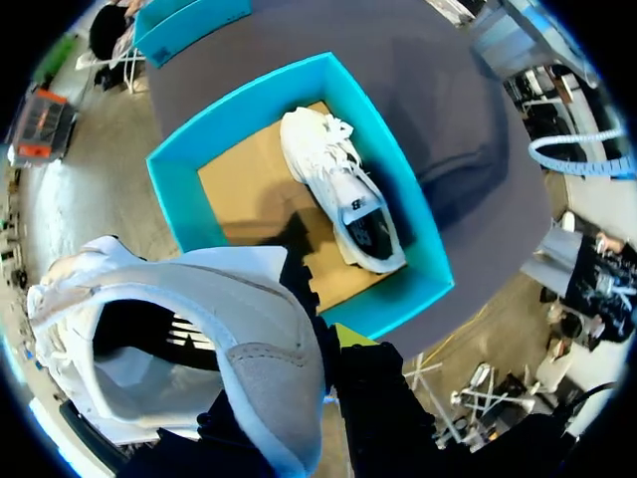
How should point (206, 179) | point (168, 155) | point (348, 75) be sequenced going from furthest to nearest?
1. point (206, 179)
2. point (168, 155)
3. point (348, 75)

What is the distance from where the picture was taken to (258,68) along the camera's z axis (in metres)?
0.320

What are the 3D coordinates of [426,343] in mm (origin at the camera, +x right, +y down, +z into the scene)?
(262, 237, 415)

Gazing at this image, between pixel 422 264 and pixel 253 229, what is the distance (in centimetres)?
29.5

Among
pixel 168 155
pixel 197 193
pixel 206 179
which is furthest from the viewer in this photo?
pixel 206 179

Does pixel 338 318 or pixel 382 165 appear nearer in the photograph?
pixel 382 165

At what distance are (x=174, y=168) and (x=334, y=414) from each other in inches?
77.92

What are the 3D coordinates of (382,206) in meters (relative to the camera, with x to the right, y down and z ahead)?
(0.089, -0.050, 0.272)

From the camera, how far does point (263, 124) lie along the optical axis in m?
0.324

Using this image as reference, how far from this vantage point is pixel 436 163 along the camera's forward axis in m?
0.360

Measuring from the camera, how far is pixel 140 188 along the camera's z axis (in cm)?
104.4

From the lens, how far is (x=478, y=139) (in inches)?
13.86

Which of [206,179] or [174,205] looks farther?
[206,179]

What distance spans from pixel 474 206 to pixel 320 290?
1.272 ft

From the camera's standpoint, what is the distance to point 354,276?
379 millimetres

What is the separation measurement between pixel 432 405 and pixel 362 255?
7.434 ft

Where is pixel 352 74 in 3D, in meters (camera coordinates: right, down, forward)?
(0.075, -0.354, 0.329)

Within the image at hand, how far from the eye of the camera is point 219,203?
352 millimetres

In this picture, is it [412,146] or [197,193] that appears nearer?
[197,193]

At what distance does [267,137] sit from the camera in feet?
1.115

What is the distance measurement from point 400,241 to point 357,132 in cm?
20.3

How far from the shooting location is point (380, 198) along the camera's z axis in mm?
264

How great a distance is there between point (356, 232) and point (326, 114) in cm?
22.6
